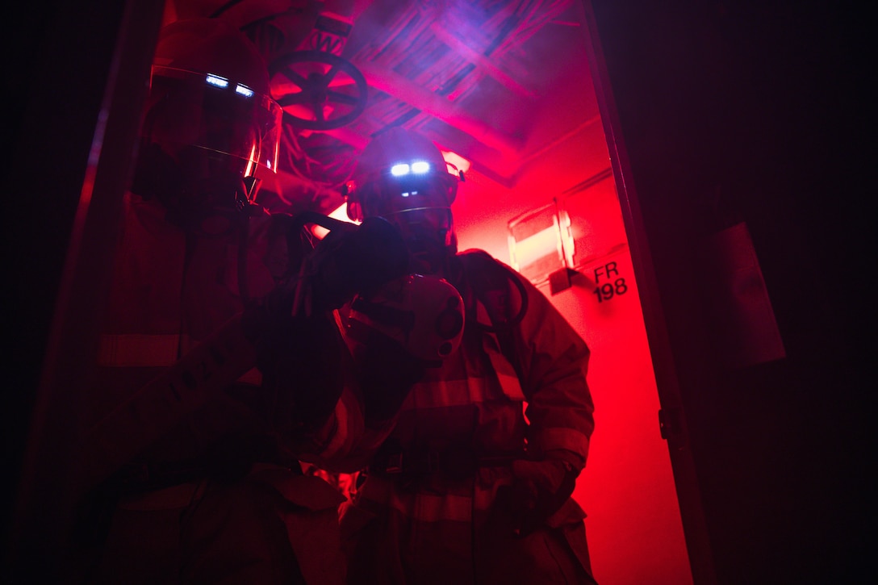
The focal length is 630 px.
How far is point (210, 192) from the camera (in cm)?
122.2
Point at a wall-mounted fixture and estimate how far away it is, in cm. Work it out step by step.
Location: (542, 246)
Edges: (535, 209), (553, 294)
Size in pixels = sqrt((553 - 535)**2 + (294 - 209)**2) = 87 px
Actual size ~ 26.2 cm
Distance = focal length * actual size / size in pixels = 630 * 26.2 / 87 = 189.7 cm
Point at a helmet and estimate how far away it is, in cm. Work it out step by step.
Location: (206, 115)
Edges: (201, 201), (215, 18)
Size in pixels = sqrt((215 - 201)**2 + (201 - 18)**2) = 184 px
Actual size ~ 37.8 cm
Distance = focal length * actual size / size in pixels = 630 * 37.8 / 184 = 129.4 cm
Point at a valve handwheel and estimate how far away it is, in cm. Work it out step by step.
Location: (318, 89)
Edges: (270, 75), (365, 103)
Size in pixels = sqrt((365 - 270)**2 + (103 - 75)**2) = 99 px
Actual size ~ 28.1 cm
Distance = focal length * actual size / size in pixels = 630 * 28.1 / 99 = 178.8 cm
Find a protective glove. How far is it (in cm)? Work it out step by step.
Location: (349, 265)
Edges: (292, 305), (400, 234)
Size in pixels = sqrt((400 - 292)**2 + (305 - 234)**2) = 129 px
Actual size ~ 20.5 cm
Distance = focal length * actual size / size in pixels = 630 * 20.5 / 129 = 100.1 cm
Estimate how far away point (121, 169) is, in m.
0.635
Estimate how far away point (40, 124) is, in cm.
61.2
